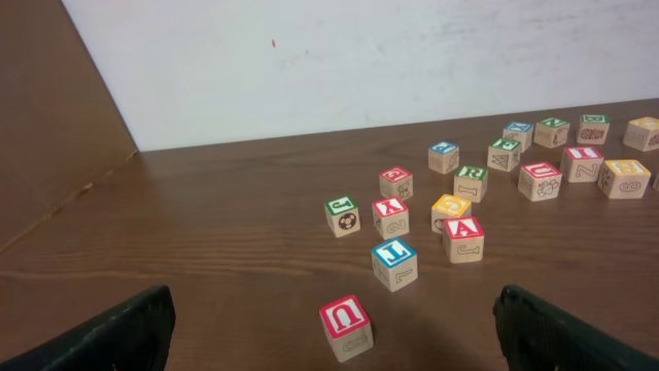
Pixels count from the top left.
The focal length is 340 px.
How do I reposition the tool tip sideways and up or down so it's aimed at the block located at (346,321)?
1.1 centimeters to the right, 12.4 centimeters down
How much does the wrist need to advance for the fingertips to be even with the block located at (346,321)?
roughly 10.5 centimeters
